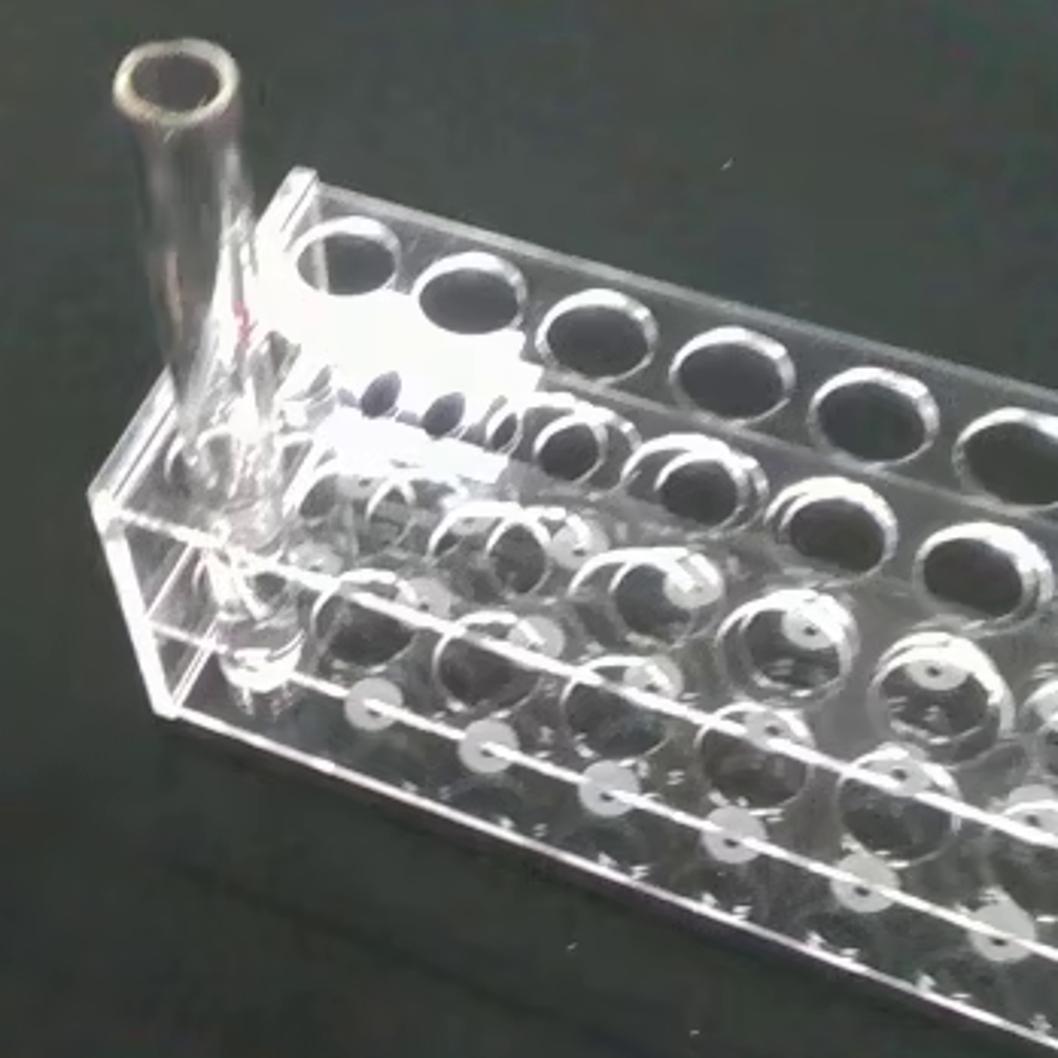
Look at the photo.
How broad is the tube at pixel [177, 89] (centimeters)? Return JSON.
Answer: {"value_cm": 1.6}
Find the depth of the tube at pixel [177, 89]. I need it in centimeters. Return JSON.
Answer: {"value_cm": 25.0}
